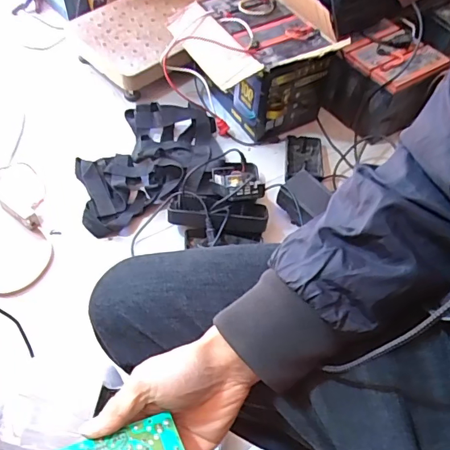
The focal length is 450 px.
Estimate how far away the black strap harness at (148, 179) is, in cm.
108.4
